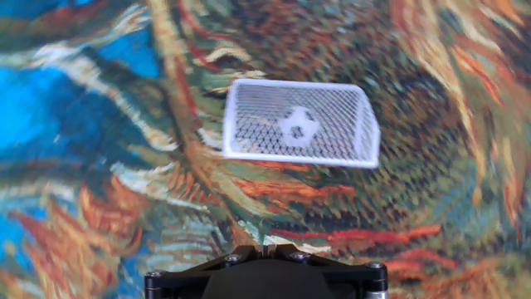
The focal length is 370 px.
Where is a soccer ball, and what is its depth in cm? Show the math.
Location: (299, 125)
Edges: (285, 143), (311, 114)
Apparent size = √((311 − 285)² + (143 − 114)²) = 39 px
Actual size ≈ 3.4 cm
Distance from the camera = focal length × actual size / apparent size = 370 × 3.4 / 39 = 32.3 cm
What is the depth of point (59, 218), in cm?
33.5
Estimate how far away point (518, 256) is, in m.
0.34
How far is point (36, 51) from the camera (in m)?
0.32
